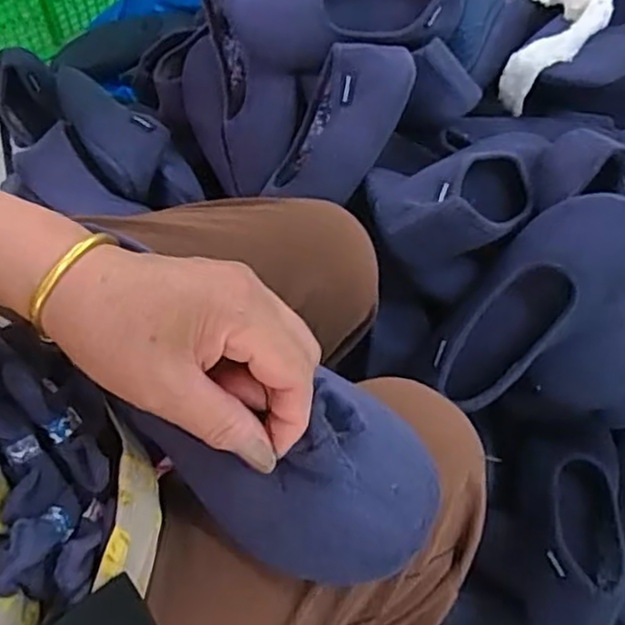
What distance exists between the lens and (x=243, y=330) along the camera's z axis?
27.6 centimetres

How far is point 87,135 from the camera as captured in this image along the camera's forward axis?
714 millimetres

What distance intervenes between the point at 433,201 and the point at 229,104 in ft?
0.875

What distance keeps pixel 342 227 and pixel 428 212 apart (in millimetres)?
113

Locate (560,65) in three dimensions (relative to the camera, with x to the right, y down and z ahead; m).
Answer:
(0.247, -0.250, 0.684)

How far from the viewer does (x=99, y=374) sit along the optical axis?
28.2 cm

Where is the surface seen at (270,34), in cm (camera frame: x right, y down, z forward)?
(-4.2, -27.1, 64.1)

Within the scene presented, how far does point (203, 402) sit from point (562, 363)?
433 millimetres

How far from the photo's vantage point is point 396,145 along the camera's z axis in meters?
0.699

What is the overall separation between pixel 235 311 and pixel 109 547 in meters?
0.133

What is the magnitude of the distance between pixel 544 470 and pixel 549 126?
1.169 feet

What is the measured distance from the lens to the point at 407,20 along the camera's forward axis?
2.245 feet

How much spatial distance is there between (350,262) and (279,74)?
10.95 inches

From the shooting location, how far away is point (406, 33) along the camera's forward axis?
0.671 metres

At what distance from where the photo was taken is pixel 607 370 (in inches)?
24.21

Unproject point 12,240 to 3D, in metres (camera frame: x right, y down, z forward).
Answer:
(-0.129, -0.032, 0.282)

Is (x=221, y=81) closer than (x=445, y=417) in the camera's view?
No

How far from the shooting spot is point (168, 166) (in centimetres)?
72.7

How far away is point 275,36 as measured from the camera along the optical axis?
0.642 m
